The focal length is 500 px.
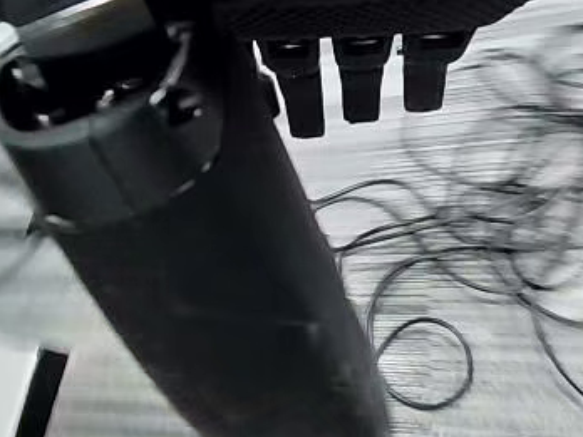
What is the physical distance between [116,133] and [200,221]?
0.02m

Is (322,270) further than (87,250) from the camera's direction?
Yes

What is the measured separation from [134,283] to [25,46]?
0.113ft

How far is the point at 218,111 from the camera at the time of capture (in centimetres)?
6.8

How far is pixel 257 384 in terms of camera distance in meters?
0.10

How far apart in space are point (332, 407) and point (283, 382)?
16mm

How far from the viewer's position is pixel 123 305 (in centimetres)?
7.8

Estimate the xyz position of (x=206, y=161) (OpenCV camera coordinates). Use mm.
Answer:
(-11, -8, 68)

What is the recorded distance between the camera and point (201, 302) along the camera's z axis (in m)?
0.08

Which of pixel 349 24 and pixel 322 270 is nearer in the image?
pixel 349 24

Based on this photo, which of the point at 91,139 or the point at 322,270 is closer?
the point at 91,139

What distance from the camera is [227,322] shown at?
3.30 inches

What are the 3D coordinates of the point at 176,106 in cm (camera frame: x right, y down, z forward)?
(-1.4, -1.4, 6.3)

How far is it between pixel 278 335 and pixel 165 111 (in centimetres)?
4.6

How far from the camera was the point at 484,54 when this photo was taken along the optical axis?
72.9 cm

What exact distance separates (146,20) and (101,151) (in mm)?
16

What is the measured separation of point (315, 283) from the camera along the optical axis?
9.3 cm

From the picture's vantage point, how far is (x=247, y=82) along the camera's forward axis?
74 millimetres

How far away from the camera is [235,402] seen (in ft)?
0.32

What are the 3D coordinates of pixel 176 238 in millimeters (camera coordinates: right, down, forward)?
(-16, 2, 71)
